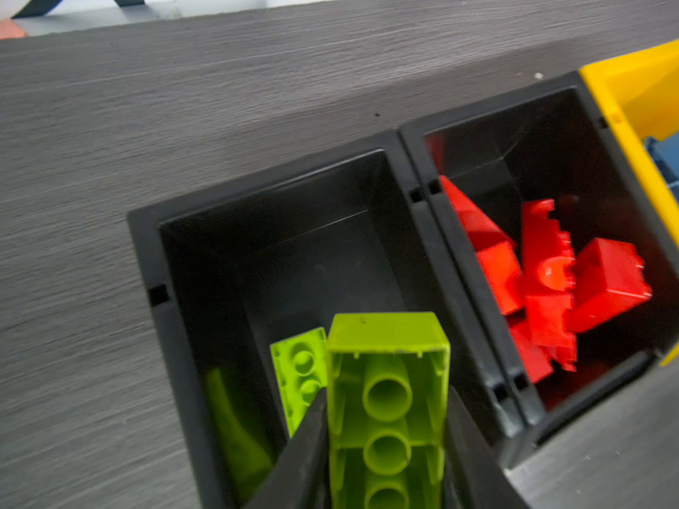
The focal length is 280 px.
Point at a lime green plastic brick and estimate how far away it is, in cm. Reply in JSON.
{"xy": [386, 350], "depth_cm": 6.9}
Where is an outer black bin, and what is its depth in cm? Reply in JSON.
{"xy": [312, 239], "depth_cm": 19.6}
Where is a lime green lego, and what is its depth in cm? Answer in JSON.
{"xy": [239, 428], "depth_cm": 12.5}
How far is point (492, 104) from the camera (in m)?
0.149
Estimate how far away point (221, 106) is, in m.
0.215
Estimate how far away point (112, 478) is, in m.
0.155
